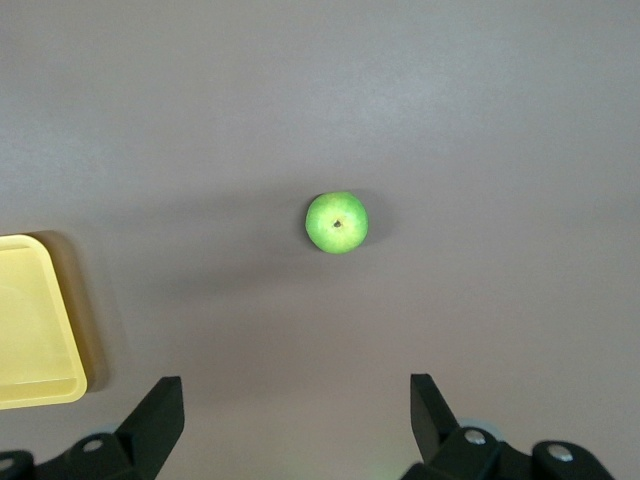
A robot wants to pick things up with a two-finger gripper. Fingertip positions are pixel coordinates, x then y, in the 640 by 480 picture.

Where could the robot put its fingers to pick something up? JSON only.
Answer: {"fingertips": [[301, 225], [371, 217]]}

